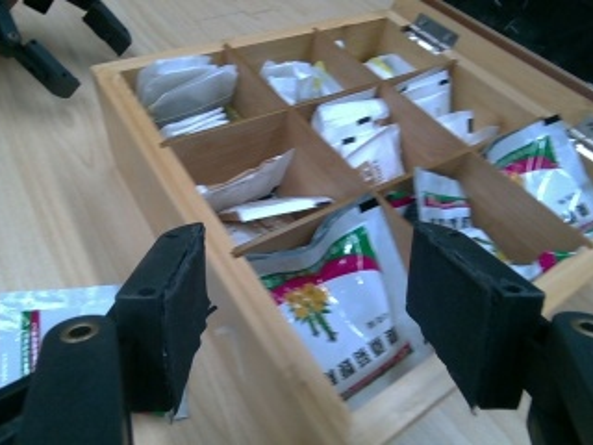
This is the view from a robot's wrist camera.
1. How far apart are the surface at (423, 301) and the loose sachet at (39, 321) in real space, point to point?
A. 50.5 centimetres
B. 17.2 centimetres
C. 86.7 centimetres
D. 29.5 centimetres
B.
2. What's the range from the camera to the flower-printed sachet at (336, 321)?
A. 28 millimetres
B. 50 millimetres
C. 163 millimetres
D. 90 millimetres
C.
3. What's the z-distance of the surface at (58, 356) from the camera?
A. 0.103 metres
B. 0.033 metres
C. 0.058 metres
C.
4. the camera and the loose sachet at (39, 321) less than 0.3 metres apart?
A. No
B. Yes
B.
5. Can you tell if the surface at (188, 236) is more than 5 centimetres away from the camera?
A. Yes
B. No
A.
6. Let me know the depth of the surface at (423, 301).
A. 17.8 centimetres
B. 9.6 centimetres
B.
